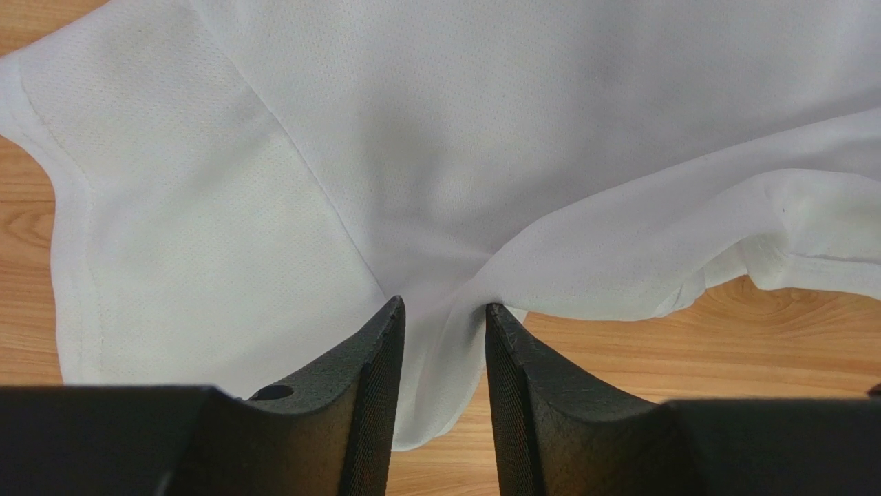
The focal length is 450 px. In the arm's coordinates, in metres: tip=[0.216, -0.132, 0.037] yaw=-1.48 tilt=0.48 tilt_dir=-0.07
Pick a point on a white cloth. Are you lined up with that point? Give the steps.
White cloth: pixel (567, 159)
Where the gripper would land: (438, 269)
Offset right in the picture ≈ 0.047 m
Offset up in the picture ≈ 0.044 m
Picture right, in the arm's axes = (cos(yaw), sin(yaw)) = (cos(-1.48), sin(-1.48)) = (0.091, -0.996)
Picture up, in the arm's axes = (-sin(yaw), cos(yaw)) = (0.996, 0.091)
Move = offset right · picture right + offset up · picture up = 0.047 · (0.091, -0.996) + 0.044 · (0.996, 0.091) = (0.048, -0.043) m
Goal = tip + move = (0.216, -0.132) + (0.048, -0.043) = (0.264, -0.175) m
Length of the move = √(0.048² + (-0.043)²) = 0.064 m
Lined up (within 0.02 m)? 0.064 ≥ 0.02, so no
